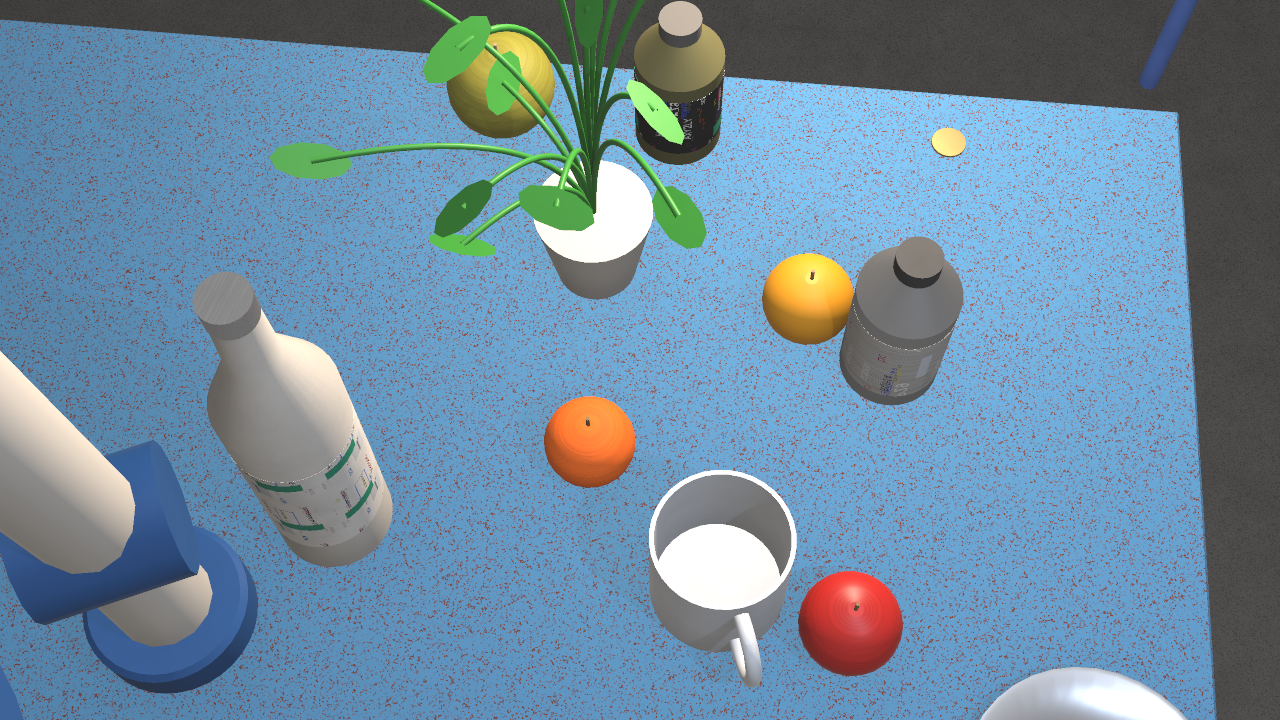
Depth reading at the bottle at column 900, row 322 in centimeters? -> 96.5
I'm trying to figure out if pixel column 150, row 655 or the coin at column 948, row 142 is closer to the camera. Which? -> pixel column 150, row 655
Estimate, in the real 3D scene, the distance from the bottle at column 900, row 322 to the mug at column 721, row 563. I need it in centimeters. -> 19.7
